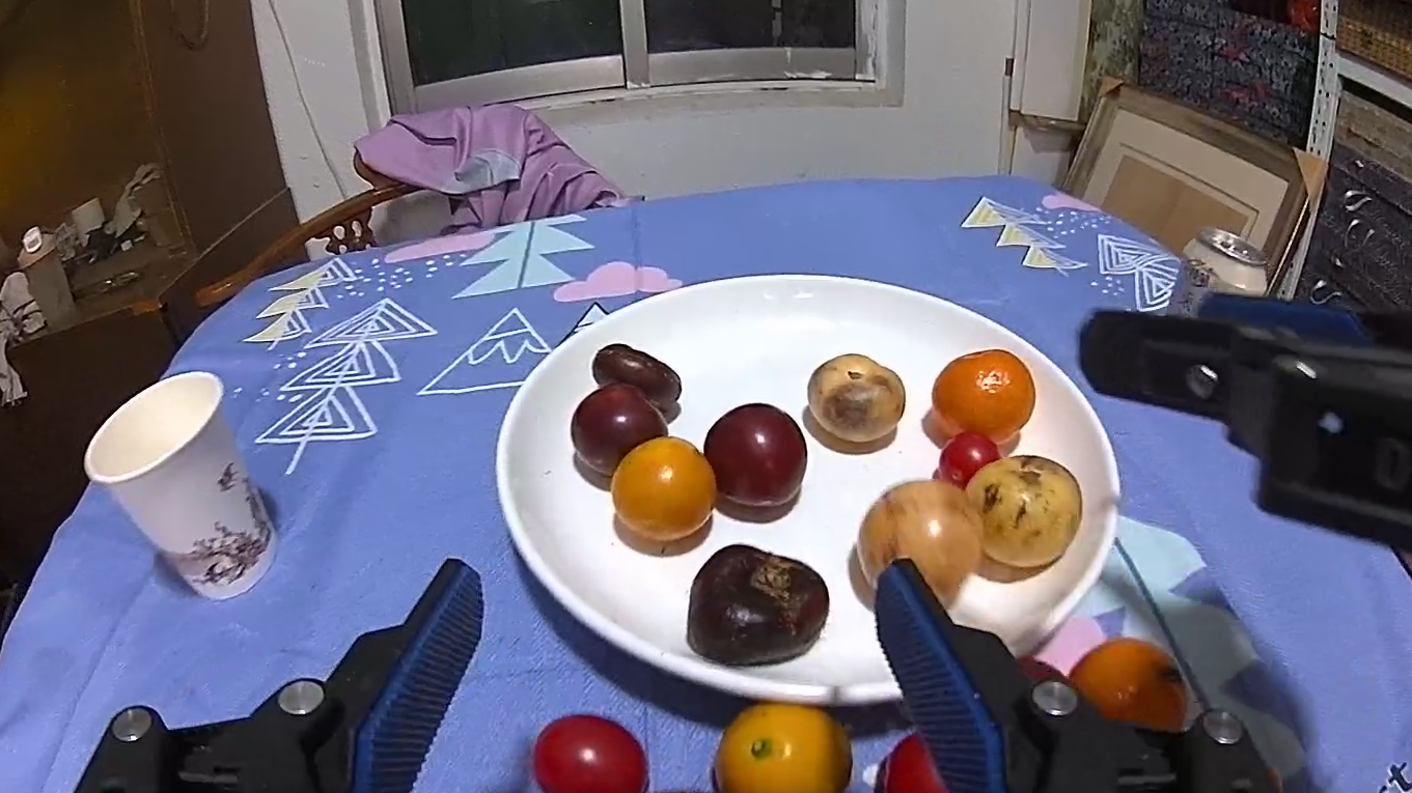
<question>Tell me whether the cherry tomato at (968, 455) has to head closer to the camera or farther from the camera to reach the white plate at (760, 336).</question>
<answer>Farther.</answer>
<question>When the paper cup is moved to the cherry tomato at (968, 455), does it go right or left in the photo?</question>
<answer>Right.</answer>
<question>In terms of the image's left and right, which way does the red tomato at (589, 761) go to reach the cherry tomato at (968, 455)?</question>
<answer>Right.</answer>
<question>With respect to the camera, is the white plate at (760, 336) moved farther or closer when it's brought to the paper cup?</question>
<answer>Closer.</answer>
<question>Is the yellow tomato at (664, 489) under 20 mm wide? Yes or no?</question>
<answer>No.</answer>
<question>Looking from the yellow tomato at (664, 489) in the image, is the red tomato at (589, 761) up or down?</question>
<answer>Down.</answer>
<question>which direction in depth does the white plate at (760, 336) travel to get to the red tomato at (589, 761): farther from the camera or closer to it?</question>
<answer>Closer.</answer>
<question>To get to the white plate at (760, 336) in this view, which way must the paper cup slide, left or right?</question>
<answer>Right.</answer>
